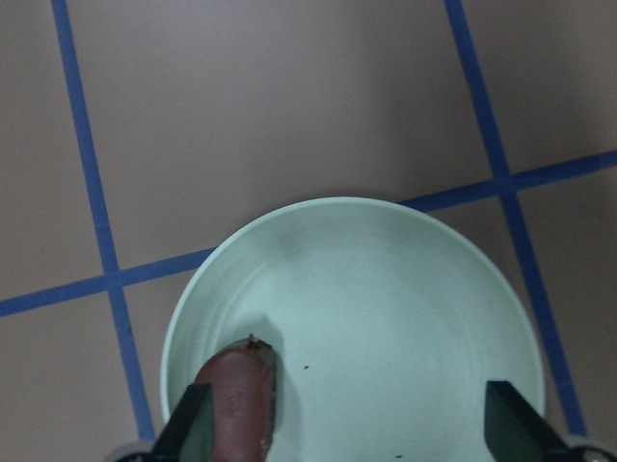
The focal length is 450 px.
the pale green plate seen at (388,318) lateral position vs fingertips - right 32 millimeters
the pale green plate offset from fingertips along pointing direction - 94 millimeters
